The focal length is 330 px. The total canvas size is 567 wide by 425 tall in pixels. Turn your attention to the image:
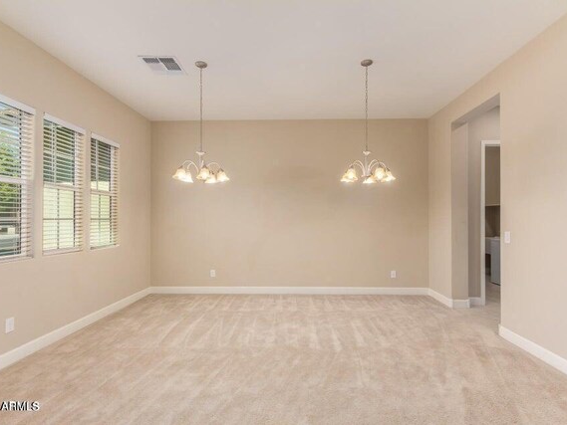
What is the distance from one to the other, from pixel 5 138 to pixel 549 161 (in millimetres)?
5006

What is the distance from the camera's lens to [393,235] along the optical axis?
18.7ft

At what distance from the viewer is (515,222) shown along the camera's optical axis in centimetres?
342

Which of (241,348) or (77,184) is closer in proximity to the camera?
(241,348)

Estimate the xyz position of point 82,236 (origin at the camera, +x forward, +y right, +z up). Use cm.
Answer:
(408, -249, -30)

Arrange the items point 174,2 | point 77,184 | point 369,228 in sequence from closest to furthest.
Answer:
point 174,2
point 77,184
point 369,228

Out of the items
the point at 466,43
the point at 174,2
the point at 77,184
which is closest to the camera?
the point at 174,2

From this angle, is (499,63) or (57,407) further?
(499,63)

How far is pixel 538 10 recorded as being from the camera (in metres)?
2.70

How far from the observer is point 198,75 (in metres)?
3.99

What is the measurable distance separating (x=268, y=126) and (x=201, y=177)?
2502mm

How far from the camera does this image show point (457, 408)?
89.6 inches

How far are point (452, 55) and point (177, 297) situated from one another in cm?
521

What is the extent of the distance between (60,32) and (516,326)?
542 centimetres

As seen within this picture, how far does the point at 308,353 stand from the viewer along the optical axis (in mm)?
3221

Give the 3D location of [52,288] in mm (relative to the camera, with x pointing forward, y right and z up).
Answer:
(3534, -2469, -809)

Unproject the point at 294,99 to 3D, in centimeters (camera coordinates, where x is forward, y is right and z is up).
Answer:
(478, 16, 166)

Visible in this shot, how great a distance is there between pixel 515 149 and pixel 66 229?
16.7ft

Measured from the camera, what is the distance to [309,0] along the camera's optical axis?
261 centimetres

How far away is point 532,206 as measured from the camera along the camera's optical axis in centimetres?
317

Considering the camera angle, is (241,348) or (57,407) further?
(241,348)

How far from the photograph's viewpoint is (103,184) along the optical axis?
4.61 meters

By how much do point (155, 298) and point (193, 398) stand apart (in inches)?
135
